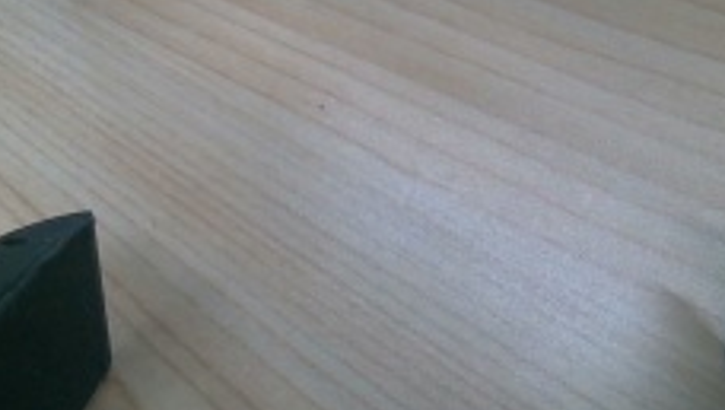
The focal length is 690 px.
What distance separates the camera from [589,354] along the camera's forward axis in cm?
12.3

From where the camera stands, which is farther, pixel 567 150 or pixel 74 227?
pixel 567 150

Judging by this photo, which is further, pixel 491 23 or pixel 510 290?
pixel 491 23

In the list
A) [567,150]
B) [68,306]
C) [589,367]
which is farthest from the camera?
[567,150]

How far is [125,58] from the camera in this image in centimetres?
15.3

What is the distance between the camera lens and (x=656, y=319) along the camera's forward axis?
12.6cm

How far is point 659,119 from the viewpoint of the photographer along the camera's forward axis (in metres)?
0.145

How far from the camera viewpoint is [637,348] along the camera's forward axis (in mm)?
123

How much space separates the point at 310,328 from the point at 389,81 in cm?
5.8

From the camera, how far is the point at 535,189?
0.138 metres

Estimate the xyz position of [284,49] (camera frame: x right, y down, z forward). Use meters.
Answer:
(-0.018, -0.035, 0.154)

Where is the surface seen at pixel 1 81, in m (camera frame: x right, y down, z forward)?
(-0.080, -0.028, 0.150)

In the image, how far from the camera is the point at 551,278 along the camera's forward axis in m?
0.129

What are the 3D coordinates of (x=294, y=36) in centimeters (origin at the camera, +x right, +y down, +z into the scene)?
(-1.6, -3.8, 15.6)

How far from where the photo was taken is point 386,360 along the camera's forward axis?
12.2 centimetres

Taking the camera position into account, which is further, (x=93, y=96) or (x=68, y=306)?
(x=93, y=96)

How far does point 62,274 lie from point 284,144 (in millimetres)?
69

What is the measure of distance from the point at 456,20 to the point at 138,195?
0.080 meters

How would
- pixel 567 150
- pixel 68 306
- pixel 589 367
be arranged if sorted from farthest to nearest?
pixel 567 150 → pixel 589 367 → pixel 68 306

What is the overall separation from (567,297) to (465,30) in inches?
2.57

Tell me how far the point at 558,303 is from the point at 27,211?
0.341 feet

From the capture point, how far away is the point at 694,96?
0.148 metres

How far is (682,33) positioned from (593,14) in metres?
0.020
